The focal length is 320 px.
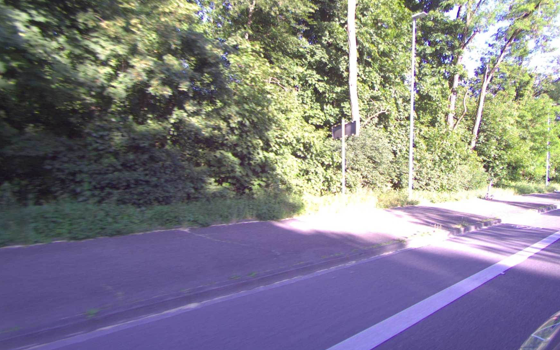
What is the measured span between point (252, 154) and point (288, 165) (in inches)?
89.1

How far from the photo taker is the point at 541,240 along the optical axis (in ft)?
25.3

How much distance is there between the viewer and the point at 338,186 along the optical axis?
13347 mm

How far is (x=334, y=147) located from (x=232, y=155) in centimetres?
542

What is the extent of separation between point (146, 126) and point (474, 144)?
26.2 meters

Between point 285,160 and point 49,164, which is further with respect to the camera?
point 285,160

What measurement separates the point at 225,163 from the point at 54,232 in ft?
15.1

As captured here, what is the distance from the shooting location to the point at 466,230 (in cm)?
915

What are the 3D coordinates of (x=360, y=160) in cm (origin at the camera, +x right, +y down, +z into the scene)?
(347, -61, 1371)

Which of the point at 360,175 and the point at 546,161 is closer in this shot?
the point at 360,175

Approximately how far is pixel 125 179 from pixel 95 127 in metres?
1.26

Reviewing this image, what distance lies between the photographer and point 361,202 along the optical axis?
38.4 ft

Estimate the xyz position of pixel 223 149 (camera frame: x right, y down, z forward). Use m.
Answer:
(-1.72, -0.74, 9.76)

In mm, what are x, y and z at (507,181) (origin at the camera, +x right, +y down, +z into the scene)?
(19404, 552, 26994)

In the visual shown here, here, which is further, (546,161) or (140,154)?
(546,161)

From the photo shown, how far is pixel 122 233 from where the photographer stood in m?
6.52

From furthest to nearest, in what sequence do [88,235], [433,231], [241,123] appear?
[241,123] > [433,231] > [88,235]

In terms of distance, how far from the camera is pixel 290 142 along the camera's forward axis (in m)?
12.2

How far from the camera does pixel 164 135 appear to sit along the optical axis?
806 centimetres

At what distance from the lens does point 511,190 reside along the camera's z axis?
23075mm

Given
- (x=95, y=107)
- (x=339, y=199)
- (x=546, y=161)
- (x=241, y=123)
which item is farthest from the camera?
(x=546, y=161)

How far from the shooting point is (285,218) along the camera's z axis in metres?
9.06

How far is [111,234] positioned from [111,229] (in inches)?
3.8
